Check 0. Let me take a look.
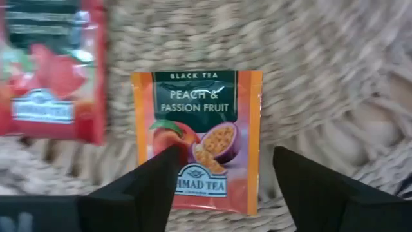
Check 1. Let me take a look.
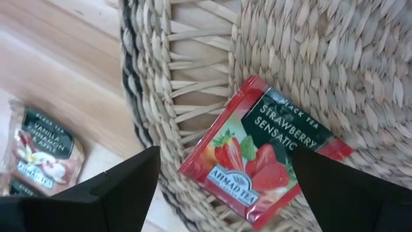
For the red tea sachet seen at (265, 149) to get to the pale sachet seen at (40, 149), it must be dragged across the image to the left.
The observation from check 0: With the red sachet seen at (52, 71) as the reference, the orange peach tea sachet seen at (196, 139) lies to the right in the picture.
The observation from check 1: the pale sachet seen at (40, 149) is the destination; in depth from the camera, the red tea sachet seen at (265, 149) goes farther
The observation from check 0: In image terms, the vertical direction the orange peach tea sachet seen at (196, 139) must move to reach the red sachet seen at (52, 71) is up.
